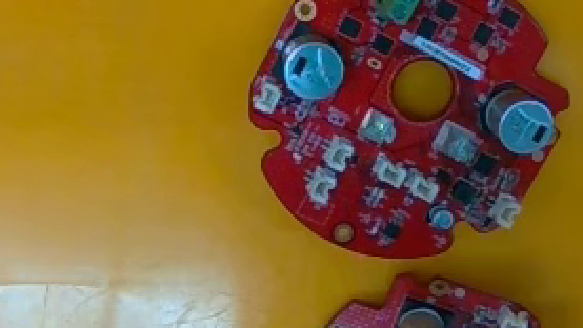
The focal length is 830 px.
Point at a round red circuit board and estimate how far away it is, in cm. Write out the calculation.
Position in the image: (342, 152)
Edge pixels: (272, 42), (536, 173)
Apparent size = √((536 - 272)² + (173 - 42)²) = 295 px
True size ≈ 9.0 cm
Depth = focal length × true size / apparent size = 830 × 9.0 / 295 = 25.3 cm
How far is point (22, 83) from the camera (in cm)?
24.5
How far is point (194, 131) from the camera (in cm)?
25.3
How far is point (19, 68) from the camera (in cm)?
24.3
